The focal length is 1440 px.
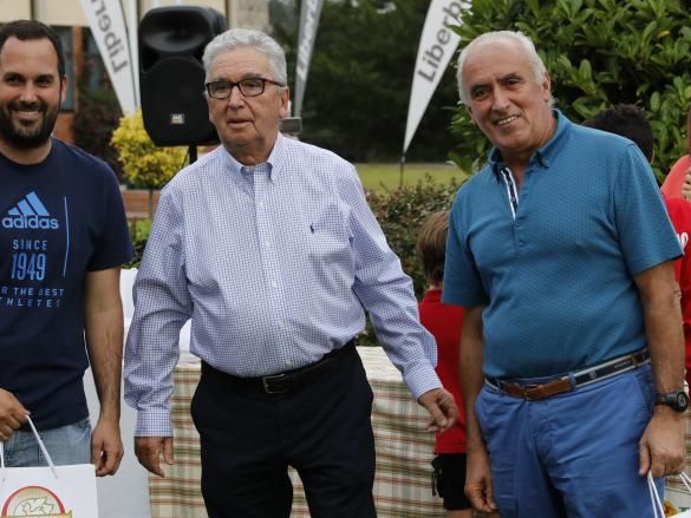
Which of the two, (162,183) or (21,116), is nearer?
(21,116)

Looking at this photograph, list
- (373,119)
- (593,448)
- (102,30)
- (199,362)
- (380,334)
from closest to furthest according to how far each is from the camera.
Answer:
(593,448) → (380,334) → (199,362) → (102,30) → (373,119)

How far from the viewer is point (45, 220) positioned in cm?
330

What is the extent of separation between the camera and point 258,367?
350cm

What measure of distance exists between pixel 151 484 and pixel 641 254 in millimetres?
2465

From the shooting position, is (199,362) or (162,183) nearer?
(199,362)

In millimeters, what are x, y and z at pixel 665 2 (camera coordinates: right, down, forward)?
(1149, -919, 5200)

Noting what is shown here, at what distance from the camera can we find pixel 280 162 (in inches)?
142

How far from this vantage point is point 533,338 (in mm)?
3163

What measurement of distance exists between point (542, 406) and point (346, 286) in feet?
2.14

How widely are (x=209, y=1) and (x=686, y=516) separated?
70.1 ft

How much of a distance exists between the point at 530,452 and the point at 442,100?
40.6 meters

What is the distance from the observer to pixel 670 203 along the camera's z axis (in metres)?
3.59

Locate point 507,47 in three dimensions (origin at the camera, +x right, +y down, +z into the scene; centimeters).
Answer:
(36, -47, 320)

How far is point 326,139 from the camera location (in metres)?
47.3

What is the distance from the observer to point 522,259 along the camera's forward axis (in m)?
3.18

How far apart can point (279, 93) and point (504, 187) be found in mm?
662

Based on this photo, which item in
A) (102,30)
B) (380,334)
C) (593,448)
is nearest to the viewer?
(593,448)

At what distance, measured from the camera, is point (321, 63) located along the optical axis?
46566 millimetres

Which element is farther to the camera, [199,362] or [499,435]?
[199,362]

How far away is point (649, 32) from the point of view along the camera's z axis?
5.19 metres

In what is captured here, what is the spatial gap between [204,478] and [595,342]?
42.9 inches

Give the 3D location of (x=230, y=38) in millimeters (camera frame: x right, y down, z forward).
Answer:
(-281, -542, 3545)
